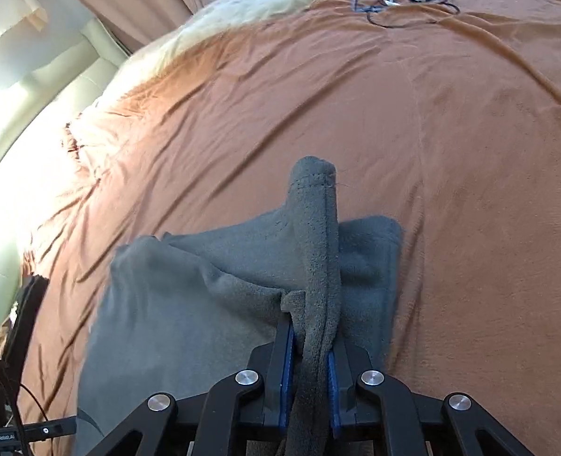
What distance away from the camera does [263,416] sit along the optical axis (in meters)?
0.07

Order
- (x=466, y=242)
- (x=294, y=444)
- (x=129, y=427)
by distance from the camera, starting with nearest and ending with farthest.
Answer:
1. (x=129, y=427)
2. (x=294, y=444)
3. (x=466, y=242)

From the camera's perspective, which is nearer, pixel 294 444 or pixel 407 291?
pixel 294 444

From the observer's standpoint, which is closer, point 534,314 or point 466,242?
point 534,314

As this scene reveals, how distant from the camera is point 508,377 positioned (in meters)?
0.09

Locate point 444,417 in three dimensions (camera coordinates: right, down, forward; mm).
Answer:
(41, 48, 58)

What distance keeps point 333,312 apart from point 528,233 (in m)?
0.11

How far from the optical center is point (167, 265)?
0.21m

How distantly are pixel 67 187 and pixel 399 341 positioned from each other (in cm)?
93.6

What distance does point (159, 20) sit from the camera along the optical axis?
1.10 meters

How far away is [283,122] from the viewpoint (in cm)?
30.3

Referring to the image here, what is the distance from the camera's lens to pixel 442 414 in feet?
0.20

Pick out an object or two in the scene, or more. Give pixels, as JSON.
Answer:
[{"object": "garment", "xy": [182, 308]}, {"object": "blanket", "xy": [501, 167]}]

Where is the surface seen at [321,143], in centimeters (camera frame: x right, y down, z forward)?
(3.4, -7.2, 25.0)

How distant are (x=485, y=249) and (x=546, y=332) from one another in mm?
53

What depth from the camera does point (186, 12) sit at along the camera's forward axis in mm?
1080

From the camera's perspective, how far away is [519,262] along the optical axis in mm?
111

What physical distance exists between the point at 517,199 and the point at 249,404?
16.2cm
